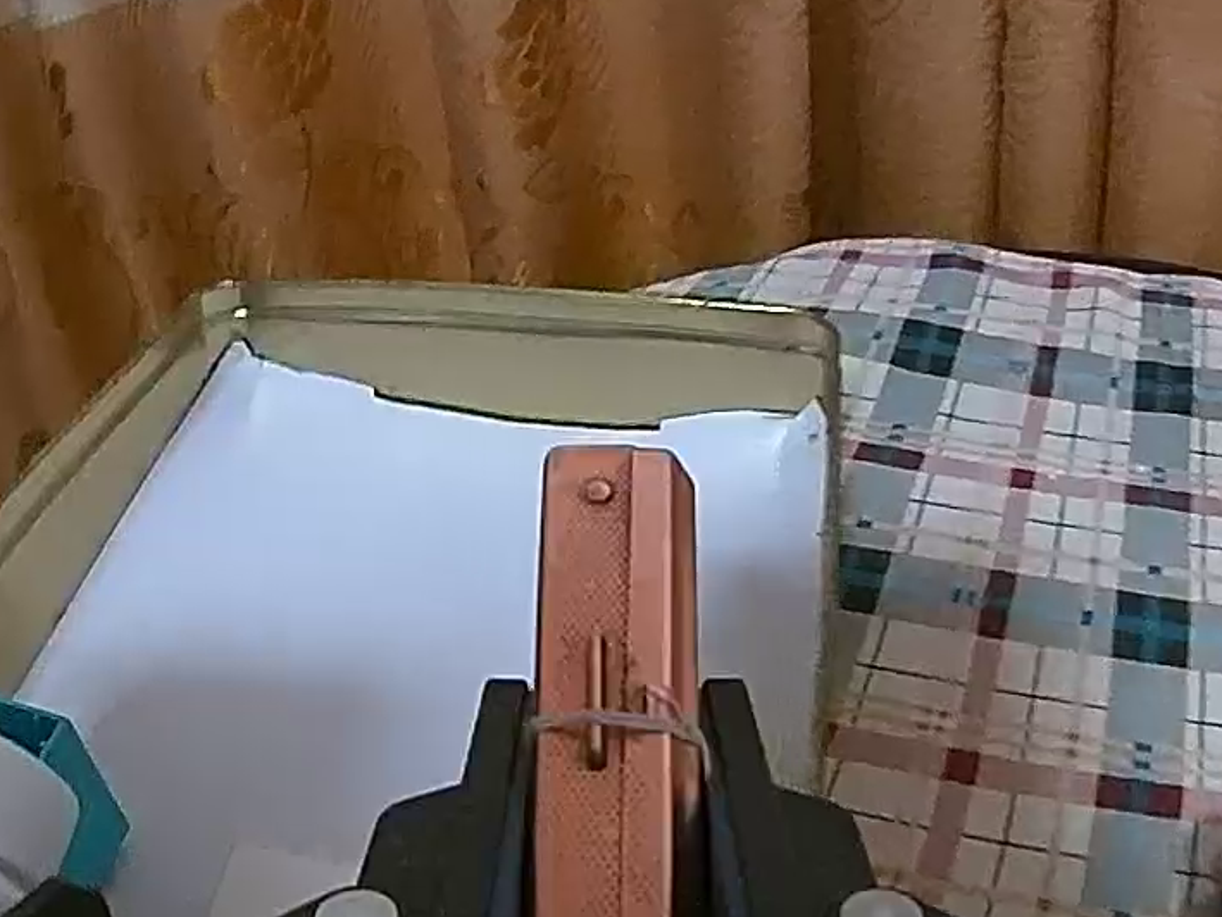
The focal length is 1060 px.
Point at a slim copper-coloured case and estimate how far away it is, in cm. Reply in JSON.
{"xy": [614, 766], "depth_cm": 9.9}
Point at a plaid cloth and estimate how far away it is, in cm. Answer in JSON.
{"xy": [1197, 493], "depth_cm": 27.8}
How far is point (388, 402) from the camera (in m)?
0.328
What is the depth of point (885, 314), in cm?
36.3
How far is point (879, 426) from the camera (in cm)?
32.3
